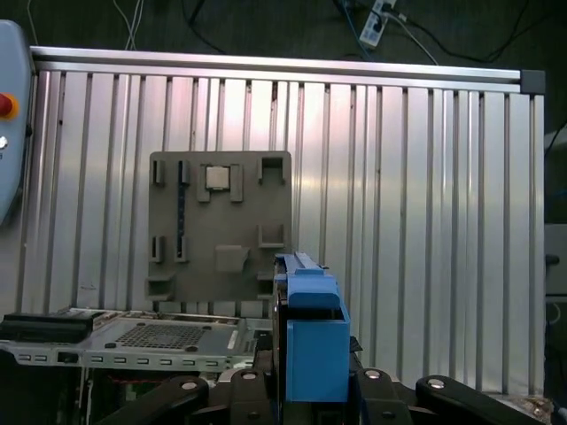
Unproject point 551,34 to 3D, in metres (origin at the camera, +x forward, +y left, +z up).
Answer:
(1.439, -1.116, 0.755)

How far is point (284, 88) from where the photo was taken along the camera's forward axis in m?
0.534

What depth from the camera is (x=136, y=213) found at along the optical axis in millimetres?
517

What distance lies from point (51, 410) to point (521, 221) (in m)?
0.724

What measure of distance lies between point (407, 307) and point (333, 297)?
448 millimetres

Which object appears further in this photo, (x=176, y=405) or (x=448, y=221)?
(x=448, y=221)

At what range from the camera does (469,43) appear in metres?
1.425

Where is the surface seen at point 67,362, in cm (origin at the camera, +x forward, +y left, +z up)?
(33.4, 20.5, -14.0)

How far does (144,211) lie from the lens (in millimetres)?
517

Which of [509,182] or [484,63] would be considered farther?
[484,63]

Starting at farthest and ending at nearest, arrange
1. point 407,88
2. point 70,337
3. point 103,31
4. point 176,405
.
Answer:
point 103,31, point 407,88, point 70,337, point 176,405

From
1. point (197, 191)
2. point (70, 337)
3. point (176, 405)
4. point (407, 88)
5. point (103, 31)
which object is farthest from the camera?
point (103, 31)

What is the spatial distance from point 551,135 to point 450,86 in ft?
3.224

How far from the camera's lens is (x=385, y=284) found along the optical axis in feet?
1.705

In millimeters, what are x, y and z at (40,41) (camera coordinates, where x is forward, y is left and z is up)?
(1394, 967, 704)

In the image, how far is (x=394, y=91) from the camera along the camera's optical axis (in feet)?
1.763

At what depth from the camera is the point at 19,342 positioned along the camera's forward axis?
0.348 metres

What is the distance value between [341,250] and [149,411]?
44.6 centimetres

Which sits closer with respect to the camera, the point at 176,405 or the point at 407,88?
the point at 176,405

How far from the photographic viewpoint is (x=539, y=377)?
0.518 m

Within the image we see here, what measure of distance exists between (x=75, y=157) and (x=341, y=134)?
1.311 feet

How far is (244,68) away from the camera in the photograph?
0.534 m

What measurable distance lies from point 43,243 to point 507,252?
27.23 inches
